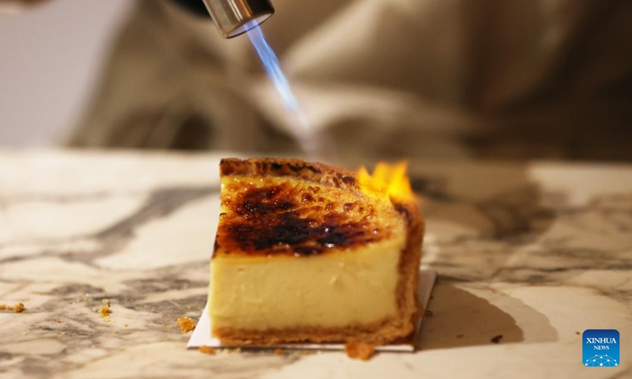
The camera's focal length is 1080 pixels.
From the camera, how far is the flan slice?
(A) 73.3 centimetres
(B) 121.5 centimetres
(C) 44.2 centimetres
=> (C) 44.2 centimetres
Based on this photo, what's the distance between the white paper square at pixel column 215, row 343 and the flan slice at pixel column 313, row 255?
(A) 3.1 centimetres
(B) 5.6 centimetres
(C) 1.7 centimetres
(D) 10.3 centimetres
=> (B) 5.6 centimetres
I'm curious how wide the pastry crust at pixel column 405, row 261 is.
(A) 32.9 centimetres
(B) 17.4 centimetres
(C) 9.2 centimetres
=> (C) 9.2 centimetres
